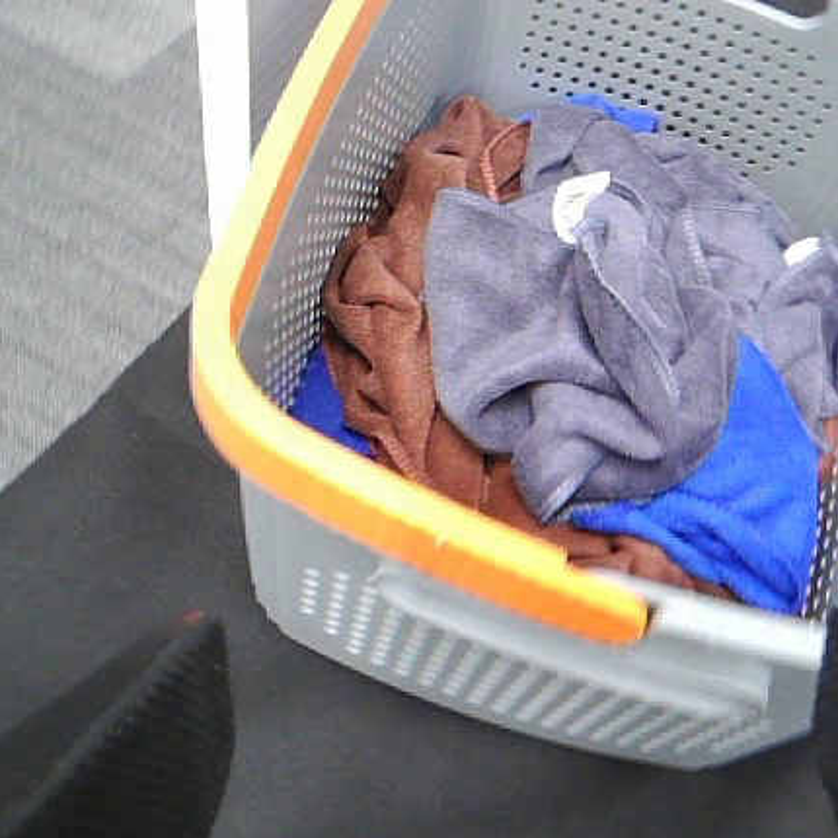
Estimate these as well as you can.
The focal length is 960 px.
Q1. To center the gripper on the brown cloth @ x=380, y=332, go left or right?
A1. left

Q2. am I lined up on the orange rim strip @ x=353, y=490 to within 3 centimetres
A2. no

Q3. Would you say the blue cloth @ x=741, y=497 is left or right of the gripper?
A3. right

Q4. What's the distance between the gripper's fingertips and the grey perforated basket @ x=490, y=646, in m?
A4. 0.179 metres

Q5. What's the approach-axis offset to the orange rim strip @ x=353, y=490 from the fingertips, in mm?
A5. 116 millimetres

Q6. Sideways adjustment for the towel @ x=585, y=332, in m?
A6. right by 0.030 metres

